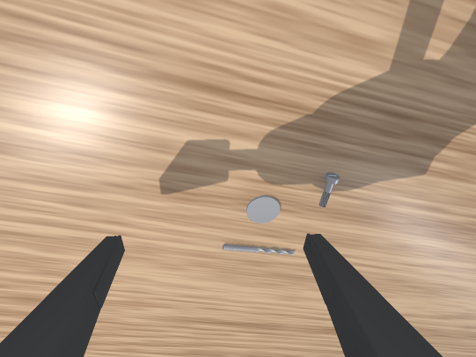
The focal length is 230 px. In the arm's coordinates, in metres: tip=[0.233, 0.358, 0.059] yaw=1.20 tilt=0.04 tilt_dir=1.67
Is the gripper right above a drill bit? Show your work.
Drill bit: at (255, 250)
Spot straight below the gripper: (212, 197)
Error right in the image ≈ 0.035 m
Error up in the image ≈ -0.053 m
Image right, in the arm's axes = (cos(yaw), sin(yaw)) = (cos(1.20), sin(1.20)) = (0.362, 0.932)
Image up, in the arm's axes = (-sin(yaw), cos(yaw)) = (-0.932, 0.362)
Move = error right × image right + error up × image up = 0.035 × (0.362, 0.932) + (-0.053) × (-0.932, 0.362) = (0.062, 0.013) m
Goal = tip + move = (0.233, 0.358) + (0.062, 0.013) = (0.295, 0.371) m
Distance to move = √(0.062² + 0.013²) = 0.063 m
Lined up (within 0.02 m)? 0.063 ≥ 0.02, so no
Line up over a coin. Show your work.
Coin: at (263, 209)
Spot straight below the gripper: (212, 197)
Error right in the image ≈ 0.038 m
Error up in the image ≈ -0.011 m
Image right, in the arm's axes = (cos(yaw), sin(yaw)) = (cos(1.20), sin(1.20)) = (0.362, 0.932)
Image up, in the arm's axes = (-sin(yaw), cos(yaw)) = (-0.932, 0.362)
Move = error right × image right + error up × image up = 0.038 × (0.362, 0.932) + (-0.011) × (-0.932, 0.362) = (0.024, 0.031) m
Goal = tip + move = (0.233, 0.358) + (0.024, 0.031) = (0.257, 0.389) m
Distance to move = √(0.024² + 0.031²) = 0.039 m
Already lined up (within 0.02 m)? 0.039 ≥ 0.02, so no
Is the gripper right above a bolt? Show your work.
Bolt: at (331, 180)
Spot straight below the gripper: (212, 197)
Error right in the image ≈ 0.080 m
Error up in the image ≈ 0.018 m
Image right, in the arm's axes = (cos(yaw), sin(yaw)) = (cos(1.20), sin(1.20)) = (0.362, 0.932)
Image up, in the arm's axes = (-sin(yaw), cos(yaw)) = (-0.932, 0.362)
Move = error right × image right + error up × image up = 0.080 × (0.362, 0.932) + 0.018 × (-0.932, 0.362) = (0.012, 0.081) m
Goal = tip + move = (0.233, 0.358) + (0.012, 0.081) = (0.245, 0.439) m
Distance to move = √(0.012² + 0.081²) = 0.082 m
Lined up (within 0.02 m)? 0.082 ≥ 0.02, so no
